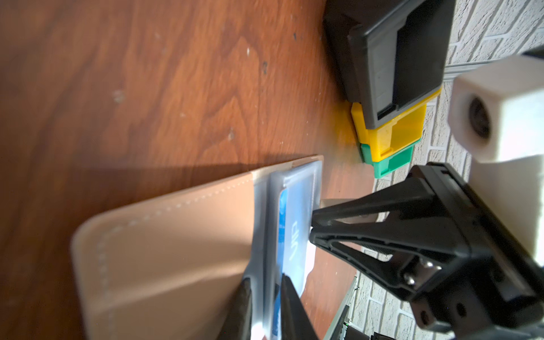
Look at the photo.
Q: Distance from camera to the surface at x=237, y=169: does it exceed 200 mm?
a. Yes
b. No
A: b. No
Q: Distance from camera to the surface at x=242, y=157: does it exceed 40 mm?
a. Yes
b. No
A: a. Yes
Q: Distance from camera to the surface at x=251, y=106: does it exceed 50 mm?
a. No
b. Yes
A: b. Yes
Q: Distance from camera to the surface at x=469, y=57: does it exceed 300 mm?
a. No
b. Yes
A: b. Yes
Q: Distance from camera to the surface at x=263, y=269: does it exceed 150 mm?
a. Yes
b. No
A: b. No
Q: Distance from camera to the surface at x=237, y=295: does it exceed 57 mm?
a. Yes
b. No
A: a. Yes
